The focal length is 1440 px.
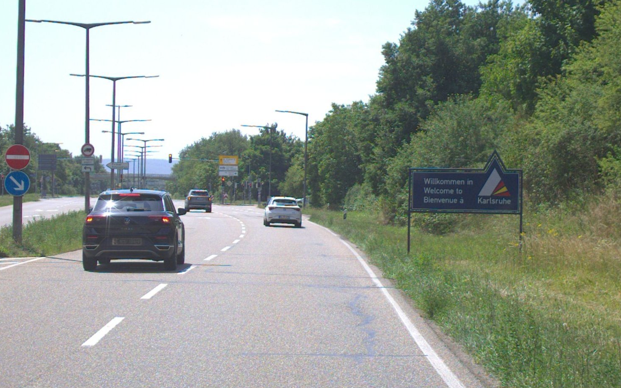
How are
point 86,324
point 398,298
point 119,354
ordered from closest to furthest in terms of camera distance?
point 119,354 < point 86,324 < point 398,298

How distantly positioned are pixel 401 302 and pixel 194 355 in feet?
23.3

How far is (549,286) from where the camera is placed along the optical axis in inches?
934

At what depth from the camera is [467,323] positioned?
611 inches

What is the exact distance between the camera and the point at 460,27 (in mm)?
80026

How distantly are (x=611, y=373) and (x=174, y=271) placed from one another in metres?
15.8

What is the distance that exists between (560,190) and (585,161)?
171cm

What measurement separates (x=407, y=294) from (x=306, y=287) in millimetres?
1971

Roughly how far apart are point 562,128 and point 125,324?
1280 inches

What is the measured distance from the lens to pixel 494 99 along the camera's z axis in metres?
74.8

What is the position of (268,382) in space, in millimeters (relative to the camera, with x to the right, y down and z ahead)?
(-335, 1482, 11410)

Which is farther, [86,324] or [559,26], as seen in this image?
[559,26]

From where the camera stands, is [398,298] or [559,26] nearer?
[398,298]

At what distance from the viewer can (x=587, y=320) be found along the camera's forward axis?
1756 centimetres

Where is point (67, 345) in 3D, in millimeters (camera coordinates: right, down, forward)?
(-2351, 1456, 13897)

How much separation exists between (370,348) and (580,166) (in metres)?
34.1

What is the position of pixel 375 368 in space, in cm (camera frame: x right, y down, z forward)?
(56, 150, 1246)

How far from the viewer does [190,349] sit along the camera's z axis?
45.1ft

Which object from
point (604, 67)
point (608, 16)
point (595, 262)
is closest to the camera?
point (595, 262)

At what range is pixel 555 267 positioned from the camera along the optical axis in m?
26.8

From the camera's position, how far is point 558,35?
52.9 meters

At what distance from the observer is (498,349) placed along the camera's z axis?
13.2 meters
